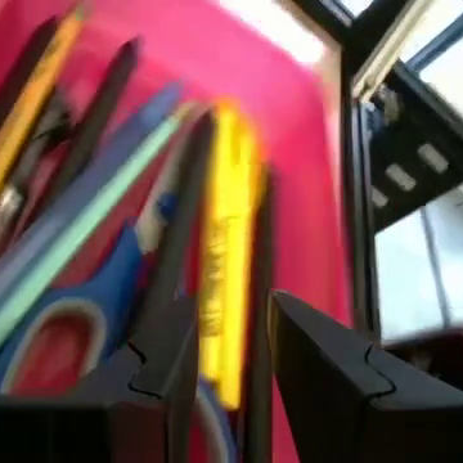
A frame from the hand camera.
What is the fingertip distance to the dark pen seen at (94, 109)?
About 0.108 metres from the dark pen seen at (94, 109).
